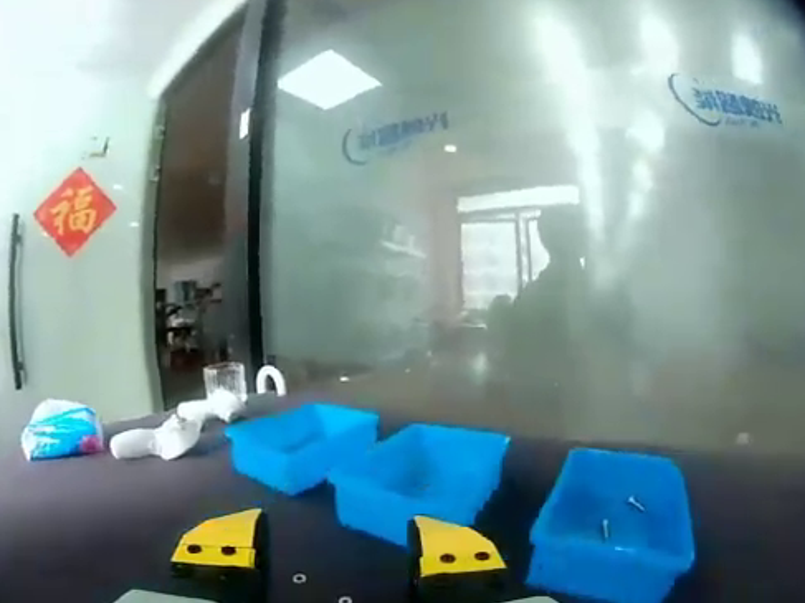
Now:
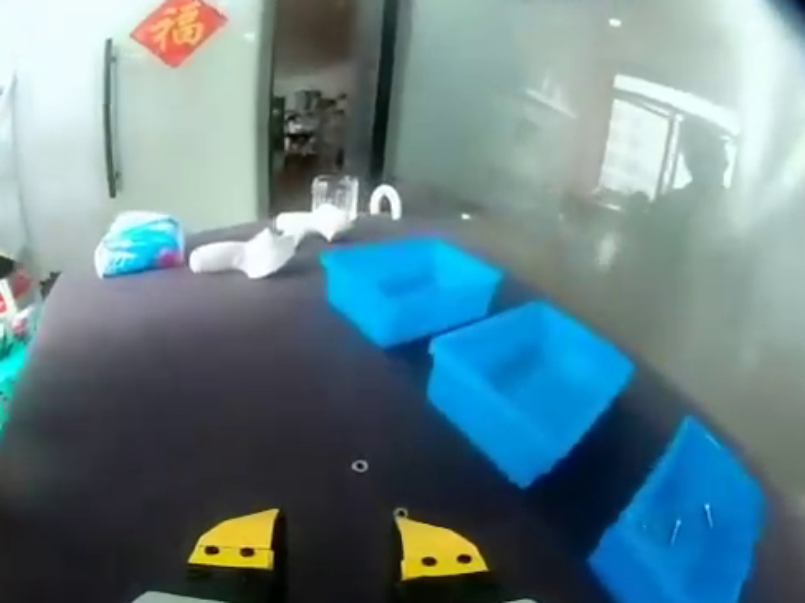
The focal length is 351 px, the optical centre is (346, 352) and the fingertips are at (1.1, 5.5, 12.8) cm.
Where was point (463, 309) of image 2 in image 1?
[354, 447]
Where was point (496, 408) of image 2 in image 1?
[401, 506]
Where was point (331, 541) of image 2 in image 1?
out of view
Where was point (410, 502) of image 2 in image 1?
[349, 592]
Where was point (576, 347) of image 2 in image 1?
[456, 445]
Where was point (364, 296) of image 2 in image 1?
[267, 456]
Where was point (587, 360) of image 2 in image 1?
[468, 451]
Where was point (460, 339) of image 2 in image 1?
[356, 464]
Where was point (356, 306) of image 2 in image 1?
[262, 468]
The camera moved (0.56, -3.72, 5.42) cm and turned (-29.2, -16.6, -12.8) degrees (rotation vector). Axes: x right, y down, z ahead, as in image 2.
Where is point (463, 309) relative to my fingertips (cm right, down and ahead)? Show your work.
Match in image 1: (354, 447)
Lens distortion: too large to triangulate
Depth by eye ≈ 34.0 cm
Right of the camera ≈ 11.8 cm
Down from the camera ≈ -4.4 cm
From the fingertips = (right, down, depth) - fingertips = (11.8, -4.4, 34.0) - (1.1, 5.5, 12.8) = (10.7, -9.9, 21.2) cm
Between the fingers? no
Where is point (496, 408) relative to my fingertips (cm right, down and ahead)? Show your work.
Match in image 1: (401, 506)
Lens distortion: too large to triangulate
Depth by eye ≈ 20.2 cm
Right of the camera ≈ 9.3 cm
Down from the camera ≈ 3.5 cm
From the fingertips = (right, down, depth) - fingertips = (9.3, 3.5, 20.2) - (1.1, 5.5, 12.8) = (8.2, -2.0, 7.4) cm
Between the fingers? no
